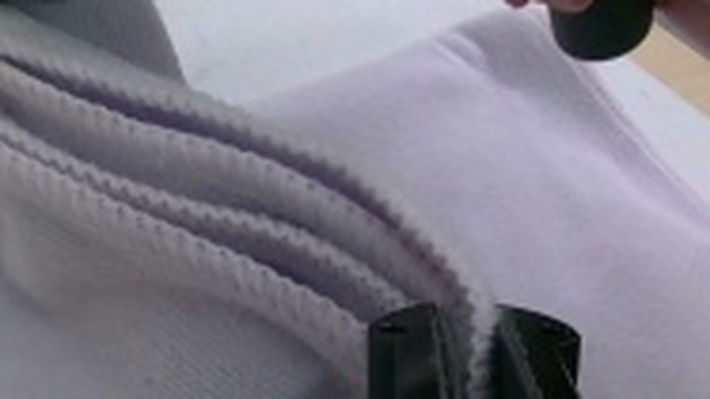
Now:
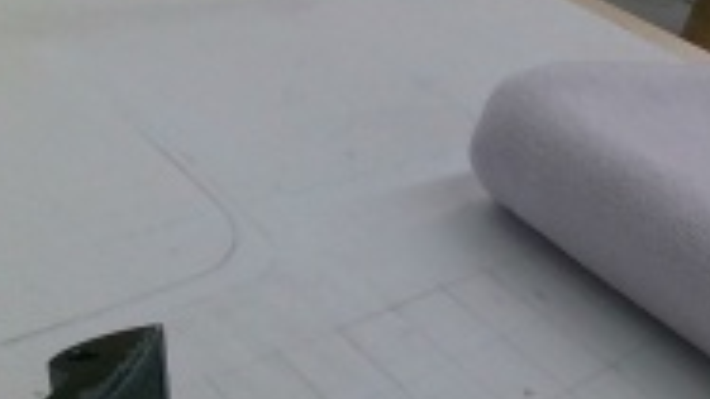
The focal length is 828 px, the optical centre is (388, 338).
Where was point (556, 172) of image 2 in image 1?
hidden
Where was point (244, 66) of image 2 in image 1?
out of view
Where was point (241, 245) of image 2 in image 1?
out of view
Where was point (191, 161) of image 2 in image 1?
out of view
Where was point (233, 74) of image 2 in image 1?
out of view
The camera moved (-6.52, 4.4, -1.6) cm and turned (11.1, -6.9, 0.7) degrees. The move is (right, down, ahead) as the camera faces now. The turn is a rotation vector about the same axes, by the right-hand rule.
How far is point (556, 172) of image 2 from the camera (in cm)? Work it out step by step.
Same point in image 1: hidden, so can't triangulate
Depth ~ 24.1 cm
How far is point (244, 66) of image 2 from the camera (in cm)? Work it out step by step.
Same point in image 1: out of view, so can't triangulate
Depth ~ 32.7 cm
